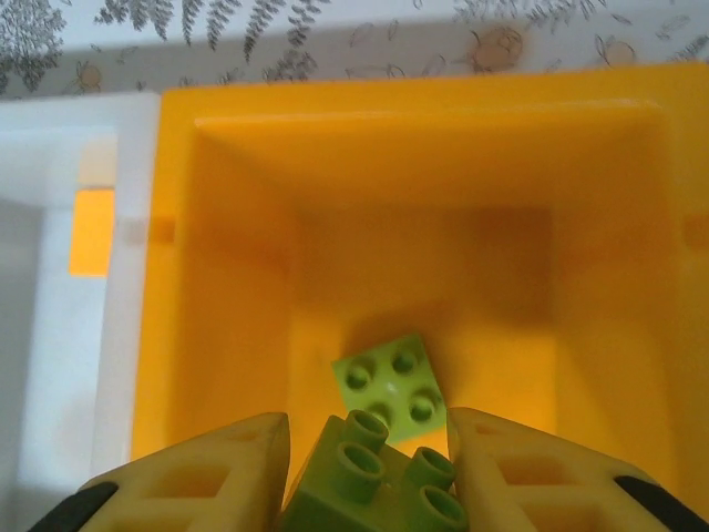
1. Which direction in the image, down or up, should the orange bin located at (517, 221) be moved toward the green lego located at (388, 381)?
down
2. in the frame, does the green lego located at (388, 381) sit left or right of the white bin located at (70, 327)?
right
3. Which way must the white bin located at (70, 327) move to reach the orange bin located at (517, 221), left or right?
right
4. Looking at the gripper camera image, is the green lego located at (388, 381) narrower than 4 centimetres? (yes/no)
Yes
